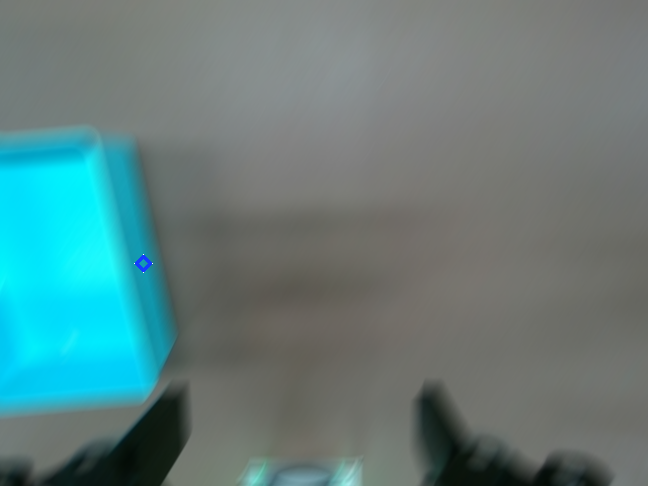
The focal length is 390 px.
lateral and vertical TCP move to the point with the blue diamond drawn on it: Left 0.229 m, then up 0.011 m
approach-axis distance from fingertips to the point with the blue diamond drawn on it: 0.345 m
